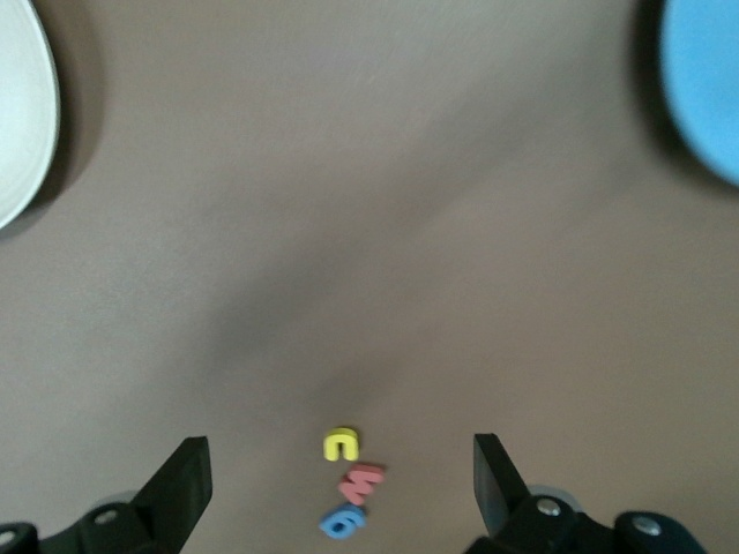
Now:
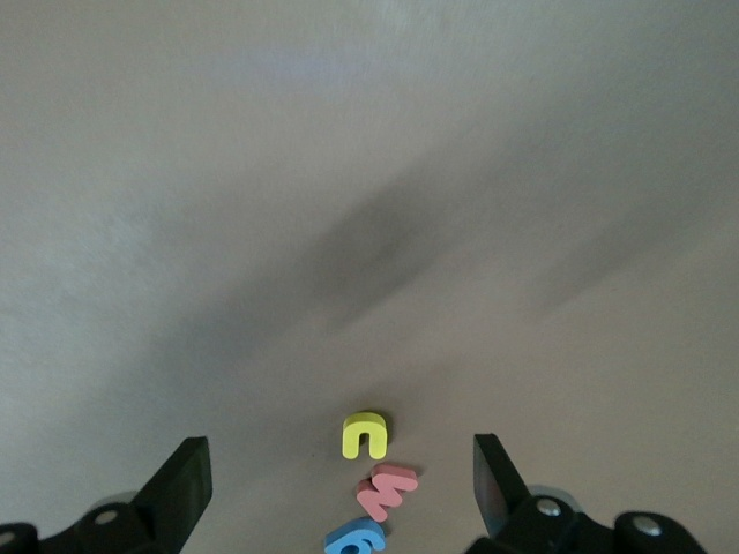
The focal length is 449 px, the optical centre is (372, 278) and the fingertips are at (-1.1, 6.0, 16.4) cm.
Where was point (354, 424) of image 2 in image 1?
[333, 435]
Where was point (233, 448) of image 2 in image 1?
[234, 445]
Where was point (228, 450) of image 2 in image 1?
[228, 447]
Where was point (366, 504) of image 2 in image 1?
[346, 493]
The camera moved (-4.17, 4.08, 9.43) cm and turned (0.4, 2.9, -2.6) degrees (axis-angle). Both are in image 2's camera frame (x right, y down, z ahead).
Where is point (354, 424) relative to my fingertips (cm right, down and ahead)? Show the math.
In image 1: (333, 435)
Lens distortion: small
Without the rotation = (333, 435) rotated by (-0.4, -2.9, 2.6) degrees = (303, 437)
Disparity in x = 303 − 354 = -51 px
Pixels from centre = 303 − 372 = -69 px
Depth = (focal length × move right − pixels from centre × move ahead) / disparity = (449 × (-4.17) − (-69) × 9.43) / (-51) = (-1872.33 − (-650.67)) / (-51) = -1221.66 / (-51) = 24.0 cm
Right of the camera = (x − centre x) × depth / focal length = (354 − 372) × 24.0 / 449 = -1.0 cm
Down from the camera = (y − centre y) × depth / focal length = (424 − 278) × 24.0 / 449 = 7.8 cm
From the fingertips = (right, down, depth) − fingertips = (-1.0, 7.8, 24.0) − (-1.1, 6.0, 16.4) = (0.1, 1.8, 7.6) cm
Would the fingertips close on that exact spot? no
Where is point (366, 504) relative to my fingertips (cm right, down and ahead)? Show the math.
In image 1: (346, 493)
Lens distortion: small
Without the rotation = (346, 493) rotated by (-0.4, -2.9, 2.6) degrees = (313, 496)
Disparity in x = 313 − 366 = -53 px
Pixels from centre = 313 − 372 = -59 px
Depth = (focal length × move right − pixels from centre × move ahead) / disparity = (449 × (-4.17) − (-59) × 9.43) / (-53) = (-1872.33 − (-556.37)) / (-53) = -1315.96 / (-53) = 24.8 cm
Right of the camera ≈ -0.3 cm
Down from the camera ≈ 12.7 cm
From the fingertips = (right, down, depth) − fingertips = (-0.3, 12.7, 24.8) − (-1.1, 6.0, 16.4) = (0.8, 6.7, 8.4) cm
Would the fingertips close on that exact spot? no
